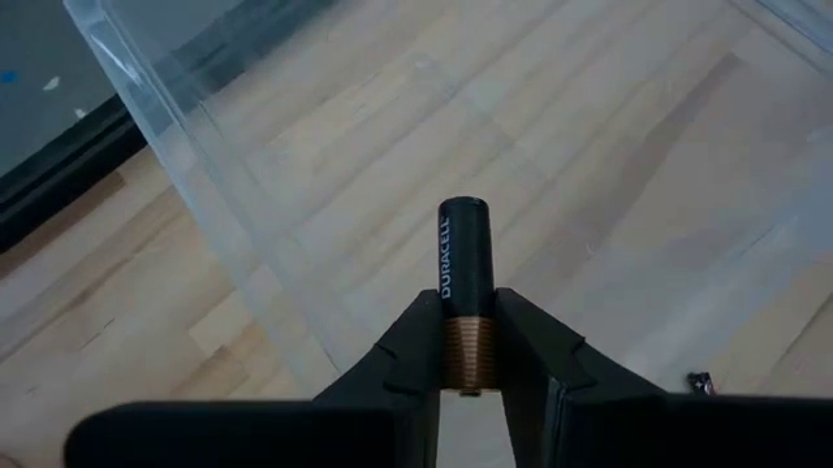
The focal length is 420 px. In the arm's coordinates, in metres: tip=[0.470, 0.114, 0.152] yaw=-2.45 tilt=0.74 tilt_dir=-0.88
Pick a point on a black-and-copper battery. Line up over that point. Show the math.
Black-and-copper battery: at (465, 281)
Spot straight below the gripper: (458, 311)
Gap right in the picture: about 0.001 m
Gap up in the picture: about 0.006 m
Picture right, in the arm's axes = (cos(yaw), sin(yaw)) = (cos(-2.45), sin(-2.45)) = (-0.770, -0.638)
Picture up, in the arm's axes = (-sin(yaw), cos(yaw)) = (0.638, -0.770)
Move = gap right * picture right + gap up * picture up = 0.001 * (-0.770, -0.638) + 0.006 * (0.638, -0.770) = (0.003, -0.005) m
Target = tip + move = (0.470, 0.114) + (0.003, -0.005) = (0.473, 0.109) m
Distance to move = sqrt(0.003^2 + (-0.005)^2) = 0.006 m
Lined up before moving (within 0.02 m)? 0.006 < 0.02, so yes
